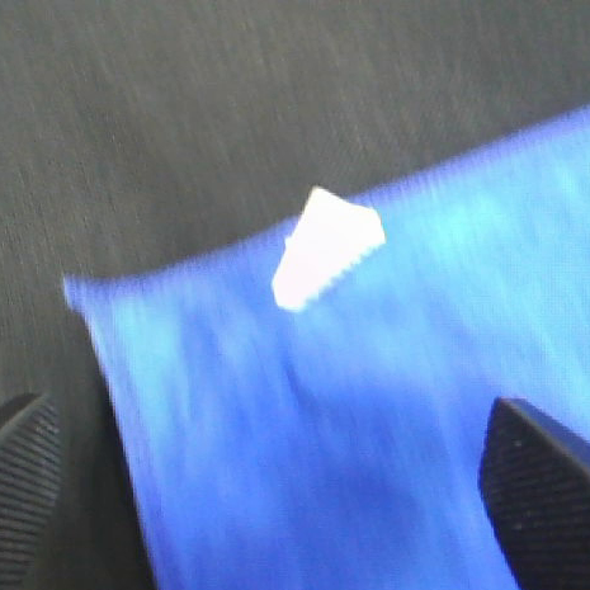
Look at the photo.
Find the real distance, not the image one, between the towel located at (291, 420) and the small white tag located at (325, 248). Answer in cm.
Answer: 5.1 cm.
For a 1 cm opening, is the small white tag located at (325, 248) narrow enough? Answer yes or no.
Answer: No.
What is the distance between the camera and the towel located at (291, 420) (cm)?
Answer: 16.4 cm.
